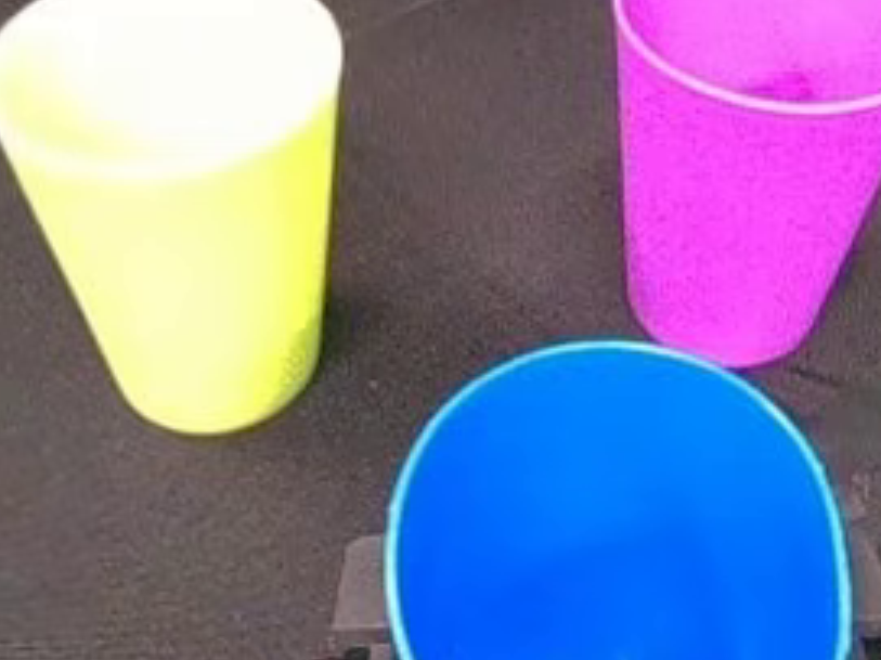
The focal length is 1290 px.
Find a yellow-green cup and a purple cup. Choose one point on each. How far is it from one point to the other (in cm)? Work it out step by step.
Yellow-green cup: at (164, 190), depth ≈ 20.8 cm
Purple cup: at (772, 141), depth ≈ 23.4 cm
Gap in the image plane ≈ 10.4 cm
Depth gap = 23.4 − 20.8 = 2.6 cm
Straight-line distance = √(gap in the image plane² + depth gap²) = √(10.4² + 2.6²) = 10.7 cm
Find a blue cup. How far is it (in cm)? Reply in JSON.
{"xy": [612, 599], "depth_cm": 19.6}
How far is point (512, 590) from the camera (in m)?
0.19
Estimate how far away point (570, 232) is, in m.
0.32
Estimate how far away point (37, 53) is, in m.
0.24
